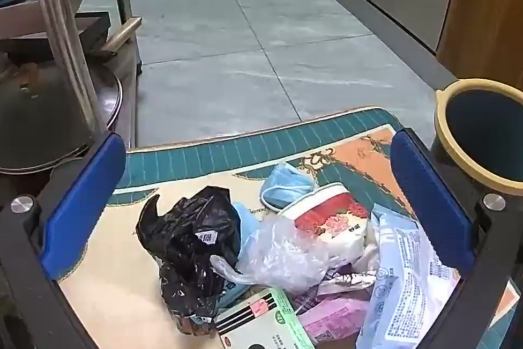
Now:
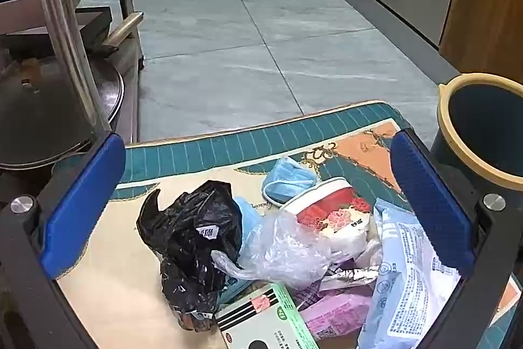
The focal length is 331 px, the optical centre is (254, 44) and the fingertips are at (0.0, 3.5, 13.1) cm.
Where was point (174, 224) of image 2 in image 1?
[173, 229]
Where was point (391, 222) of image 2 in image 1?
[389, 227]
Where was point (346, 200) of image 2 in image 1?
[343, 205]
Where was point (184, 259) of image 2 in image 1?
[182, 264]
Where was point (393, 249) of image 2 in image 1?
[390, 253]
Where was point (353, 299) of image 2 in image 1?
[351, 304]
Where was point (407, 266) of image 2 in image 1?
[404, 271]
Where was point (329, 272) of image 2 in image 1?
[327, 276]
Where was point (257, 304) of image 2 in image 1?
[255, 309]
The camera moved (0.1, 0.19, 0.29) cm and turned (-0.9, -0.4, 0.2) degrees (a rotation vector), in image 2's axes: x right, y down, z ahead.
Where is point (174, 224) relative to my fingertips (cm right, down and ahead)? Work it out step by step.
Same point in image 1: (173, 229)
Lens distortion: too large to triangulate
Depth ≈ 23.2 cm
Right of the camera ≈ -6.5 cm
Down from the camera ≈ 14.4 cm
From the fingertips = (right, down, depth) - fingertips = (-6.5, 14.4, 23.2) - (0.0, 3.5, 13.1) = (-6.5, 10.9, 10.1) cm
If I closed now, would that point be between the fingertips? no
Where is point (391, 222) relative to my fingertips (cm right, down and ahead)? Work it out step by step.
Same point in image 1: (389, 227)
Lens distortion: too large to triangulate
Depth ≈ 25.6 cm
Right of the camera ≈ 12.8 cm
Down from the camera ≈ 16.5 cm
From the fingertips = (right, down, depth) - fingertips = (12.8, 16.5, 25.6) - (0.0, 3.5, 13.1) = (12.8, 13.0, 12.5) cm
If I closed now, would that point be between the fingertips? no
